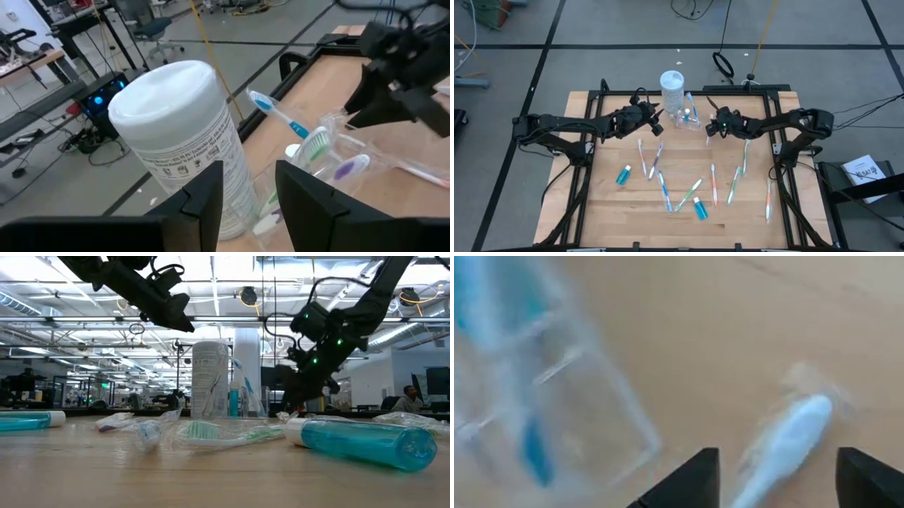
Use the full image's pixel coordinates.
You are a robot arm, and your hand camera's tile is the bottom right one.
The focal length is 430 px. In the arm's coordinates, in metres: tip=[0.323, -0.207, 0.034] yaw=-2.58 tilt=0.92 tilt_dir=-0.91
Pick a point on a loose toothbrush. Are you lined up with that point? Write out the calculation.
Loose toothbrush: pixel (776, 459)
Going straight down, the gripper lands at: (782, 505)
Offset right in the image ≈ -0.001 m
Offset up in the image ≈ 0.014 m
Image right, in the arm's axes = (cos(yaw), sin(yaw)) = (cos(-2.58), sin(-2.58)) = (-0.846, -0.533)
Image up, in the arm's axes = (-sin(yaw), cos(yaw)) = (0.533, -0.846)
Move = offset right × image right + offset up × image up = -0.001 × (-0.846, -0.533) + 0.014 × (0.533, -0.846) = (0.008, -0.011) m
New position = tip + move = (0.323, -0.207) + (0.008, -0.011) = (0.331, -0.218) m
Length of the move = √(0.008² + (-0.011)²) = 0.014 m
Lined up (within 0.02 m)? 0.014 < 0.02, so yes
